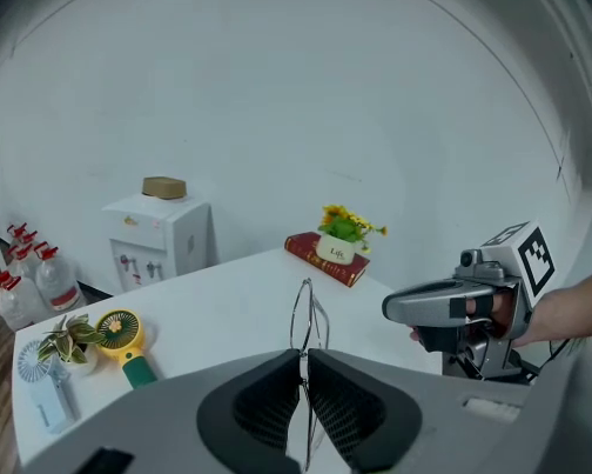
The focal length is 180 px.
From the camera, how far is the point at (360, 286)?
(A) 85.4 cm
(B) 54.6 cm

B

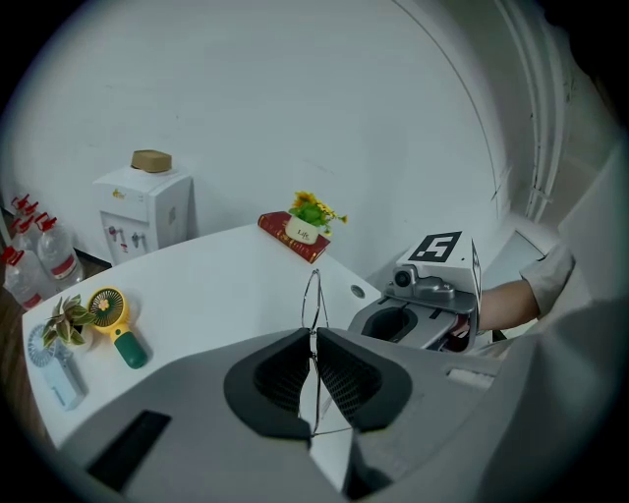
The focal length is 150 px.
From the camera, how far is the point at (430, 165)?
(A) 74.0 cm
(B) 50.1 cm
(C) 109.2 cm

A

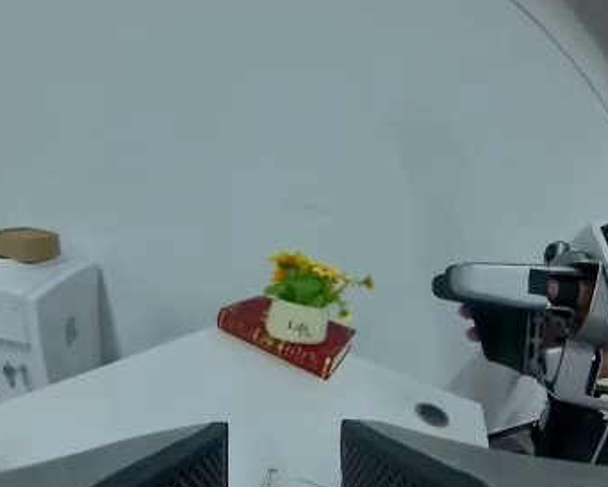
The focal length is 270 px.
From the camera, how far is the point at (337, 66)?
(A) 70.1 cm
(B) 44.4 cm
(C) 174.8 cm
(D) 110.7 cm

A

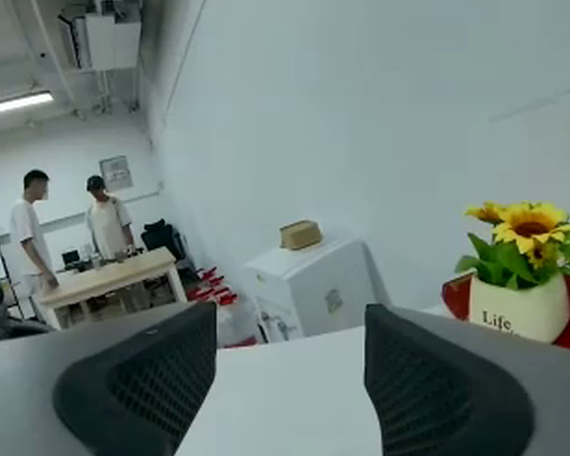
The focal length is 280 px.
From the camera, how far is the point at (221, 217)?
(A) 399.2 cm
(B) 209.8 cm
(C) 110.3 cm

B

